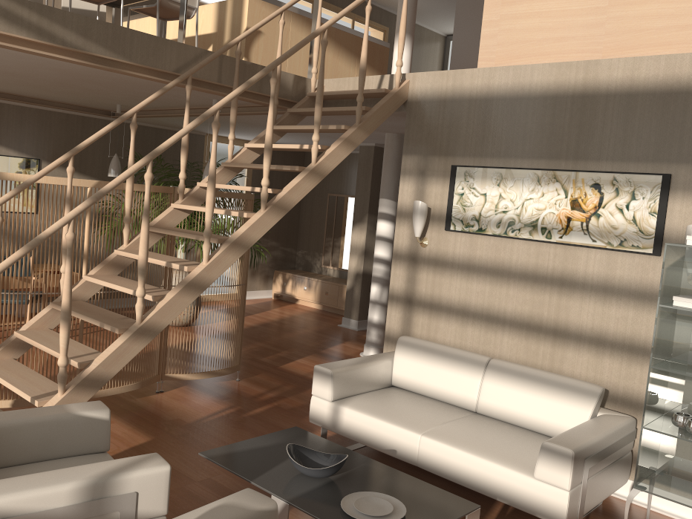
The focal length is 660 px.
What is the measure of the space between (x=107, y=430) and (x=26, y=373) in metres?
1.00

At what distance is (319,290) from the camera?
9.68 m

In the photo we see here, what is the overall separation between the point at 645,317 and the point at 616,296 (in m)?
0.21

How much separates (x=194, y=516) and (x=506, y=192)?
318 centimetres

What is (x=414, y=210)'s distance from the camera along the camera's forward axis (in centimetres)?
495

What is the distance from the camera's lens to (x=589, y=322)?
422 cm

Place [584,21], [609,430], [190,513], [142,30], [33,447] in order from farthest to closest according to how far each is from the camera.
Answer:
1. [142,30]
2. [584,21]
3. [609,430]
4. [33,447]
5. [190,513]

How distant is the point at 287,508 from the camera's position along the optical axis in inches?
117

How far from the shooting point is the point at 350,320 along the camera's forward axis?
28.2 feet

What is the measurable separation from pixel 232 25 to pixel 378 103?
244 centimetres

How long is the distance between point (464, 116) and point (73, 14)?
2.74m

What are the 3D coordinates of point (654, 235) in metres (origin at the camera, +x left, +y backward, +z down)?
(-1.85, -3.94, -0.14)

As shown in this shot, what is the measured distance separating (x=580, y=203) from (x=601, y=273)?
0.47m

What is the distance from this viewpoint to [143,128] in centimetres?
849

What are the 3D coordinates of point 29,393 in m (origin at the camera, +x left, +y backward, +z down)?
(1.67, -3.48, 0.70)

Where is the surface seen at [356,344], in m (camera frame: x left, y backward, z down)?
(-0.12, -7.66, 0.99)

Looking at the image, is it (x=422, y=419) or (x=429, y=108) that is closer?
(x=422, y=419)

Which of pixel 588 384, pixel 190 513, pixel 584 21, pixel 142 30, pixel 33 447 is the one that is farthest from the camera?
pixel 142 30

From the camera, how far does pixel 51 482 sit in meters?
2.34

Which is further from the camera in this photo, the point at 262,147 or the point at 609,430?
the point at 262,147

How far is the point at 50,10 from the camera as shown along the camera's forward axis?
4.11 metres

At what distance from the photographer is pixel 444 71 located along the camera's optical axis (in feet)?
16.2

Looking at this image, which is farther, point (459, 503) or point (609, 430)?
point (609, 430)
